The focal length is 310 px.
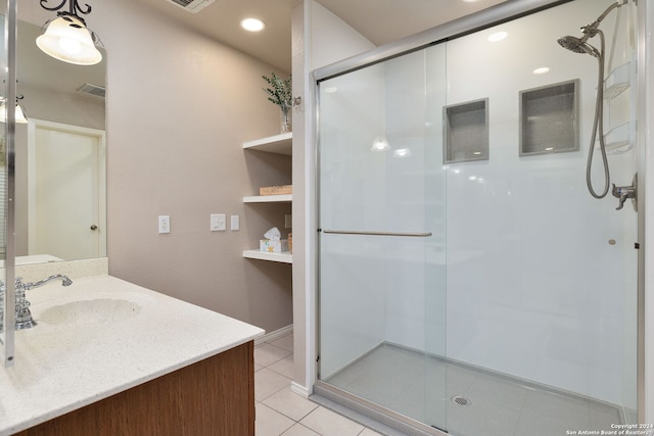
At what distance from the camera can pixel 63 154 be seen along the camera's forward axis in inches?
64.8

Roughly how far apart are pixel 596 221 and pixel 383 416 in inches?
61.7

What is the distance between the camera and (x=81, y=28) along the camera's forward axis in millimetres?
1335

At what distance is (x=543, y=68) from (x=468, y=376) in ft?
6.40

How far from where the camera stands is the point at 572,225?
1801mm

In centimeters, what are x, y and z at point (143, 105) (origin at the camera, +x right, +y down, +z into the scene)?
(-113, -69, 193)

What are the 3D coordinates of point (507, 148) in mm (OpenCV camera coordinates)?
(1112, -429, 1930)

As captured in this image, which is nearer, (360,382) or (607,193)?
(607,193)

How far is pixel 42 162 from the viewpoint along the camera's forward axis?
61.9 inches

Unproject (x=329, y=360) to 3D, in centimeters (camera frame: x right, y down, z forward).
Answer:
(2, 94, 205)

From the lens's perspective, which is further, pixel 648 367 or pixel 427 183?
pixel 427 183

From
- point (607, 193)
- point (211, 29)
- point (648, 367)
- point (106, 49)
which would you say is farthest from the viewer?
point (211, 29)

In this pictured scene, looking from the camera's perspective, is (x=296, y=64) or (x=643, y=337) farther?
(x=296, y=64)

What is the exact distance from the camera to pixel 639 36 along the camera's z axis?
1073 mm

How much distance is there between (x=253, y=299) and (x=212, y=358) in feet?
5.78

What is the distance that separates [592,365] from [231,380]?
6.59 feet

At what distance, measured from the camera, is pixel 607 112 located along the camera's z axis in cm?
147

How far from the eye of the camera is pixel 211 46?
90.5 inches

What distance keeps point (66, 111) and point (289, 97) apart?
141 centimetres

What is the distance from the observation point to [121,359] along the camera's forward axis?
800 millimetres

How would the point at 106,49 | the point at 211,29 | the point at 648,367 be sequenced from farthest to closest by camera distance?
the point at 211,29
the point at 106,49
the point at 648,367

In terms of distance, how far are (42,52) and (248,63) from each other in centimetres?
136

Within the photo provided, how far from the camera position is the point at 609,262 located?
1.65 metres
